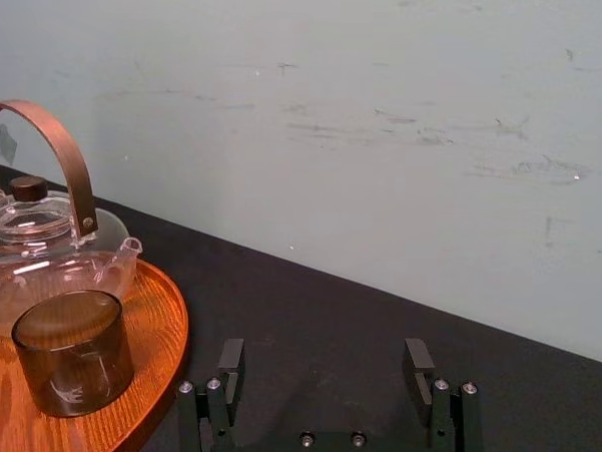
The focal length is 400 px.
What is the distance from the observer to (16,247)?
31.7 centimetres

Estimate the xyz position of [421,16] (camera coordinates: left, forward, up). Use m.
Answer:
(-0.103, 0.335, 0.179)

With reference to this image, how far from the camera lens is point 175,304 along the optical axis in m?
0.38

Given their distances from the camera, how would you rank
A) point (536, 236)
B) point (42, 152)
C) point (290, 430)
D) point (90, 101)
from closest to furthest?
point (290, 430) < point (536, 236) < point (90, 101) < point (42, 152)

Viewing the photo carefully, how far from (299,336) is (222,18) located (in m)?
0.35

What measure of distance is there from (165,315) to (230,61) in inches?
11.15

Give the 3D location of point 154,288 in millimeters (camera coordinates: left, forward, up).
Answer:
(151, 410, -65)

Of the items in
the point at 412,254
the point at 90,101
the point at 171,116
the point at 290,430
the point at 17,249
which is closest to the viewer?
the point at 290,430

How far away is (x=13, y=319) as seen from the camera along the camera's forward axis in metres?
0.32

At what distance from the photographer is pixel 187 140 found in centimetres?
52.1

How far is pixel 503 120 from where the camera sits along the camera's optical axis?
1.085 feet

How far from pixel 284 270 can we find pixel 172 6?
333 mm

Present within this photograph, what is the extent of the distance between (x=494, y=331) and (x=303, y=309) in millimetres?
188

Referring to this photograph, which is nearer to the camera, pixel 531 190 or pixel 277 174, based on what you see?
pixel 531 190

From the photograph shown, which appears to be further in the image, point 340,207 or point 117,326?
point 340,207

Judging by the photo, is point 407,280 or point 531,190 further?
point 407,280

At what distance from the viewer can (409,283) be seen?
0.43m

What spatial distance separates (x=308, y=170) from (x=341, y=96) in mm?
89

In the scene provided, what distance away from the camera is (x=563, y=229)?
0.33m

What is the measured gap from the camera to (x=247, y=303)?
1.324 ft

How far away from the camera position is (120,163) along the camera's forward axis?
23.83 inches

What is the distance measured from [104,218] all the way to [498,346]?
14.98 inches

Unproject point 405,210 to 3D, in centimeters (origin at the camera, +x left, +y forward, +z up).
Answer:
(-10.7, 40.2, 1.5)
